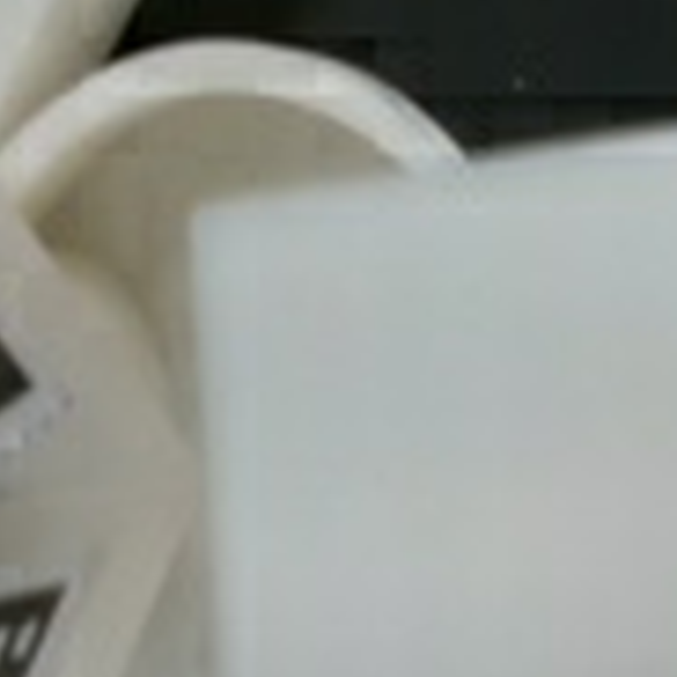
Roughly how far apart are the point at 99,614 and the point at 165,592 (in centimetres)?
2.7

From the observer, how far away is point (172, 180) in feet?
0.516

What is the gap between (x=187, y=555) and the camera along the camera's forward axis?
0.163 meters

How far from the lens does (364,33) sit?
0.545 feet

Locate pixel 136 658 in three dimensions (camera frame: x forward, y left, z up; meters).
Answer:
(0.166, 0.028, -0.025)

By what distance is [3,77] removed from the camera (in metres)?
0.142

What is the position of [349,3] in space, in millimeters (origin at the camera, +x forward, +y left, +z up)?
(166, -2, 27)

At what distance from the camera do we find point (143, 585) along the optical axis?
5.77 inches

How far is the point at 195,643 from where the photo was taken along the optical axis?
0.539 ft

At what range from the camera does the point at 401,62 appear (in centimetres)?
16.6

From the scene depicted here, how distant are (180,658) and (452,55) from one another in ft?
0.201

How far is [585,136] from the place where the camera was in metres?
0.163

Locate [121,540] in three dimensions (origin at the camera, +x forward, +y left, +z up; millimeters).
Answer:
(134, 24, -13)

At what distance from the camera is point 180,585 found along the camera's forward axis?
164mm
